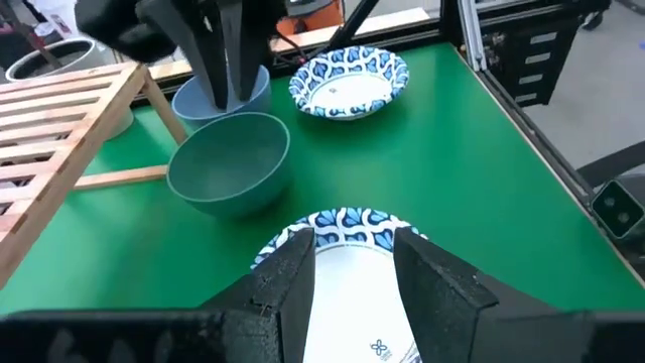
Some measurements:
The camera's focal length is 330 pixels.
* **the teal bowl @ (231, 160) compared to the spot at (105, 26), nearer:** the spot at (105, 26)
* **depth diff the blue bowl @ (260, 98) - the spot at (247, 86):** 26 centimetres
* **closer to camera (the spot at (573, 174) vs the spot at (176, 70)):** the spot at (573, 174)
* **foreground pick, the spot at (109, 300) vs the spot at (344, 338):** the spot at (344, 338)
